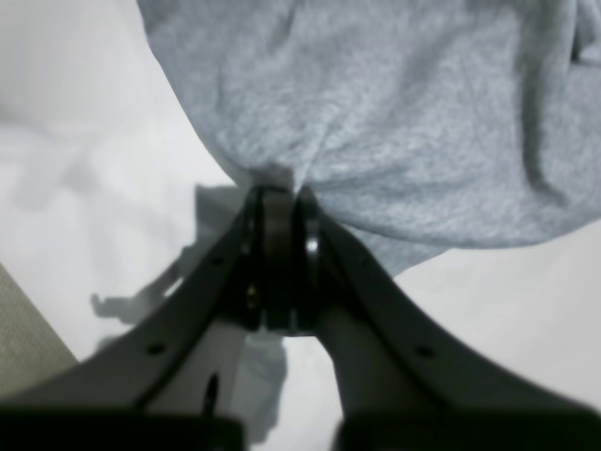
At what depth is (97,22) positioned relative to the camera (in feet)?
0.57

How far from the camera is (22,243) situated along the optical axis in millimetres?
195

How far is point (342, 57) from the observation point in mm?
172

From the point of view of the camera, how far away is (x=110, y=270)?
0.21m

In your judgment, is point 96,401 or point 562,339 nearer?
point 96,401

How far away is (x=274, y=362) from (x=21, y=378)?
1.19 metres

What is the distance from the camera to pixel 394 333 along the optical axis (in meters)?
0.06

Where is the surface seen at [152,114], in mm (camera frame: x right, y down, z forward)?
(-84, -63, 192)

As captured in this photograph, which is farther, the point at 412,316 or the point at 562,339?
the point at 562,339

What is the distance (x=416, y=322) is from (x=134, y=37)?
19.7 centimetres

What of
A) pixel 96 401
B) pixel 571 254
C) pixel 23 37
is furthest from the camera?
pixel 571 254

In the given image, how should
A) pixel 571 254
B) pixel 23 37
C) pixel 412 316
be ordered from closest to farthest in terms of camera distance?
pixel 412 316 < pixel 23 37 < pixel 571 254

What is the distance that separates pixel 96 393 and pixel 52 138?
19.0 cm

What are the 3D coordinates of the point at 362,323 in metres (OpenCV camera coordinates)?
(0.012, 0.020, 0.070)

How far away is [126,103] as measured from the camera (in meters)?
0.19

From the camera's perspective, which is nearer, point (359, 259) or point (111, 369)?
point (111, 369)

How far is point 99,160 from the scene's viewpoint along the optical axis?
7.58 inches

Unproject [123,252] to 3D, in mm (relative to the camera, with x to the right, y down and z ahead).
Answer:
(-111, 17, 209)

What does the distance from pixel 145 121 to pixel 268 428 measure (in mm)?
238

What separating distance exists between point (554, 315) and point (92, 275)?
1.151ft

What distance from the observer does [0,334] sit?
3.156 feet

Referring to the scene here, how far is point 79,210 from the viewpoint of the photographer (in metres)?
0.20

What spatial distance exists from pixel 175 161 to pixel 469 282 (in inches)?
8.90
